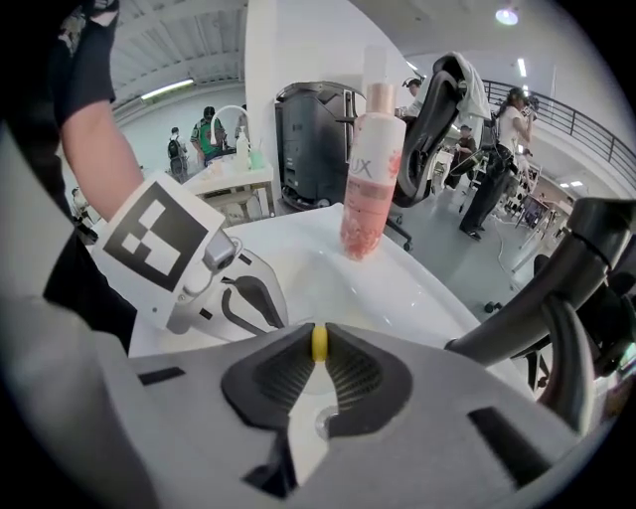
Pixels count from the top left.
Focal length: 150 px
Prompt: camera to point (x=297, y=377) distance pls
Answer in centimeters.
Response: 7.7 cm, roughly.

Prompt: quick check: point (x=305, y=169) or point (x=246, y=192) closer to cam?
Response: Point (x=246, y=192), it seems.

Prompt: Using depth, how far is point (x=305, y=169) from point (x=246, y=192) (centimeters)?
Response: About 59.9 cm, straight-line.

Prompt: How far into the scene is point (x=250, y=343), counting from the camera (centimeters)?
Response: 6.8 cm from the camera.

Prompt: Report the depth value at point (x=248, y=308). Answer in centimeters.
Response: Somewhere near 16.8 cm.

